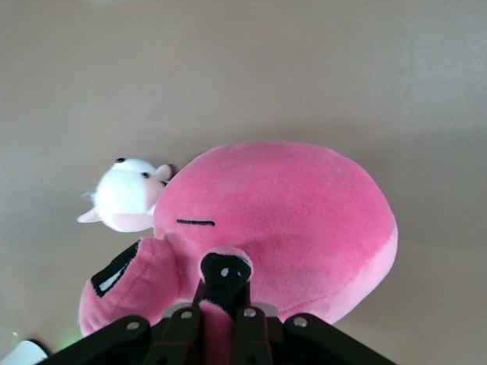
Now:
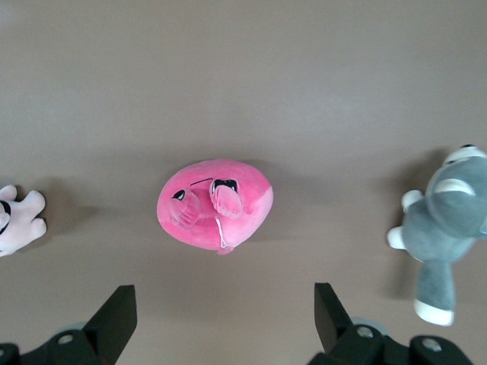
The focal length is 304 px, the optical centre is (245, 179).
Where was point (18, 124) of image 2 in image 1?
[168, 97]
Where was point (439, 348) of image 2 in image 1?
on the gripper
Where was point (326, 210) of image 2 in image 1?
out of view
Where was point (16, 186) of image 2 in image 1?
[170, 165]
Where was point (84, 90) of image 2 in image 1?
[236, 46]
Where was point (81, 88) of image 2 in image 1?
[233, 44]
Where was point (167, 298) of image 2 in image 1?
hidden
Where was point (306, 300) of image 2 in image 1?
out of view
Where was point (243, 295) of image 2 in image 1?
[451, 294]
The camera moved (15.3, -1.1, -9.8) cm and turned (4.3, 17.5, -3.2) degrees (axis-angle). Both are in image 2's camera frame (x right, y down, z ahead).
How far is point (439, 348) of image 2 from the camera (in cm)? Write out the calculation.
Same point in image 1: it moves with the camera, so can't triangulate
Estimated depth ≈ 9.2 cm
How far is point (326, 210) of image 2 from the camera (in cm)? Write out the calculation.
Same point in image 1: out of view, so can't triangulate
Estimated depth ≈ 56.2 cm
